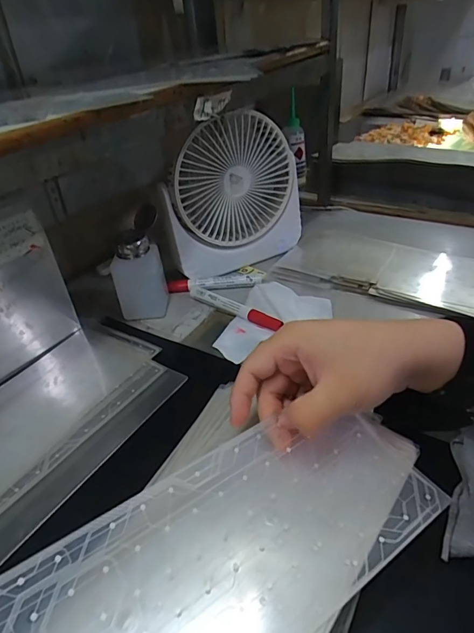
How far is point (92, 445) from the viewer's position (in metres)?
0.36

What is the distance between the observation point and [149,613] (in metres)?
0.22

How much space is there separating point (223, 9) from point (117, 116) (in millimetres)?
576

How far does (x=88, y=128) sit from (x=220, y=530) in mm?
284

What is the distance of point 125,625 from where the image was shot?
0.22 meters

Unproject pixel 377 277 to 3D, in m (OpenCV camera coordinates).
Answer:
(0.178, -0.049, 0.523)

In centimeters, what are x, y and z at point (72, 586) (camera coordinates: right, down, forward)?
(-8.7, 14.2, 21.8)

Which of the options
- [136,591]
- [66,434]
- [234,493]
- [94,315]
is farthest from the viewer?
[94,315]

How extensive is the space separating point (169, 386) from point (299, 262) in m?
0.28

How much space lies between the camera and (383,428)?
0.31 m

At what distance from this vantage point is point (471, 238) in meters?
0.60

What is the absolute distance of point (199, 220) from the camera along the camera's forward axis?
22.64 inches

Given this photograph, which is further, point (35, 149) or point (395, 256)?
point (395, 256)

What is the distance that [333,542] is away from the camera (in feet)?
0.81

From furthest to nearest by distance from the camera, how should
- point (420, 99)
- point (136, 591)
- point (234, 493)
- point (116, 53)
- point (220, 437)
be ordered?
point (420, 99), point (116, 53), point (220, 437), point (234, 493), point (136, 591)

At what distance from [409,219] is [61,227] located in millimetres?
555

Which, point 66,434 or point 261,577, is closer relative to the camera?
point 261,577

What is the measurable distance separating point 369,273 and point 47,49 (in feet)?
1.66

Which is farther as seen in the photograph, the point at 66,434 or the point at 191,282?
the point at 191,282

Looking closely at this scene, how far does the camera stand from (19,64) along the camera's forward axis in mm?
516

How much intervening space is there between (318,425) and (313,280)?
1.038 feet

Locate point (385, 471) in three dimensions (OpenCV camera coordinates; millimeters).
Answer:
(101, 105, 281)

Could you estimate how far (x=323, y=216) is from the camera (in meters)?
0.72
